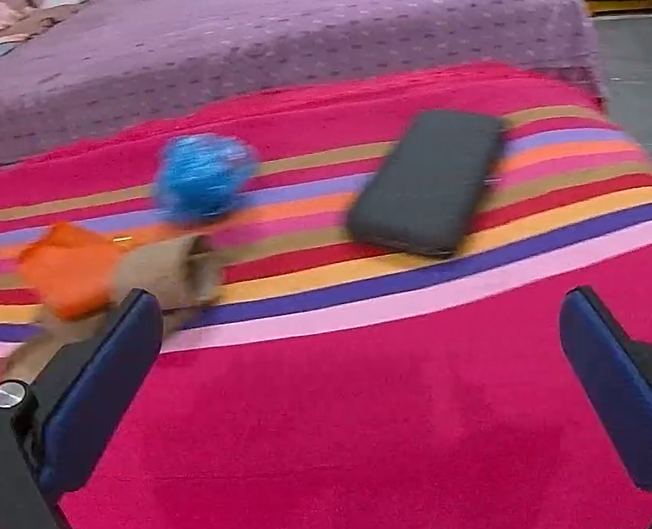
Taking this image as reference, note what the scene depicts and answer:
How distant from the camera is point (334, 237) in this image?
321mm

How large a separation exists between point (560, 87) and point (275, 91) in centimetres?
28.6

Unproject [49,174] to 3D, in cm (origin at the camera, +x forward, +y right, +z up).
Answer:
(43.3, -28.1, 7.7)

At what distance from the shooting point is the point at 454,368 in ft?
0.757

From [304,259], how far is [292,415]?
0.371 ft

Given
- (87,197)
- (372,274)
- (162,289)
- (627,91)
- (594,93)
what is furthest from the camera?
(627,91)

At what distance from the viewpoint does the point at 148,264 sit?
266 mm

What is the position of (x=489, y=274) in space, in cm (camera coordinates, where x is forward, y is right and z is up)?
(27.0, 9.3, -0.8)

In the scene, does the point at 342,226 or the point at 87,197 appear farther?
the point at 87,197

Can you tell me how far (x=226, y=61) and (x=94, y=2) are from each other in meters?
1.782

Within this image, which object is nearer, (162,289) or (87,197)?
(162,289)

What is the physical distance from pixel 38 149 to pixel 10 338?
37.17 inches

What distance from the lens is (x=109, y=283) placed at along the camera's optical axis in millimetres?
271

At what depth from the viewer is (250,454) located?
0.706 feet

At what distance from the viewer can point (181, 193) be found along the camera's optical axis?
322 millimetres

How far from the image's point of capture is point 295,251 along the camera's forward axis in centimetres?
31.9

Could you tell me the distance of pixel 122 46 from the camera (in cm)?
103.0

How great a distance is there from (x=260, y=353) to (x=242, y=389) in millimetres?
24

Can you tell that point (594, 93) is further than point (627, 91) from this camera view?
No

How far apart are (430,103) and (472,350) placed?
25.8 centimetres

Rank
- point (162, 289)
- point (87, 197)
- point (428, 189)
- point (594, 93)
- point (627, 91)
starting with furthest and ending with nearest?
point (627, 91) → point (594, 93) → point (87, 197) → point (428, 189) → point (162, 289)

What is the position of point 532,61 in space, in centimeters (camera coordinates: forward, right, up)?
(92.8, 45.1, 42.9)

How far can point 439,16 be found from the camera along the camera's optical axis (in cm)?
87.9
